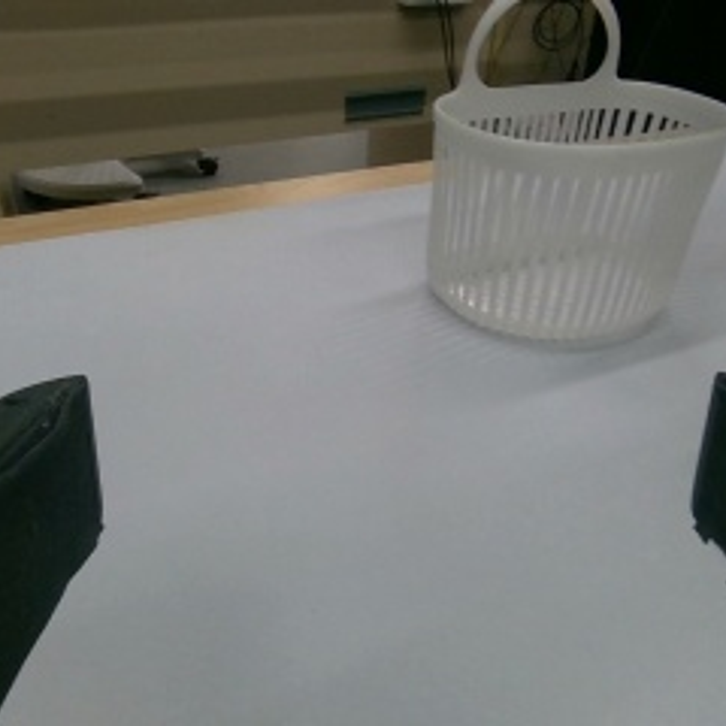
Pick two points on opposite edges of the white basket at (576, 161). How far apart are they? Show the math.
Physical size ≈ 12.1 cm
Opposite edges: (436, 120), (694, 222)
Apparent size = √((694 − 436)² + (222 − 120)²) = 277 px
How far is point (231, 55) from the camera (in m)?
1.361
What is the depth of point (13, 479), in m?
0.070
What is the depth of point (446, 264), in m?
0.313
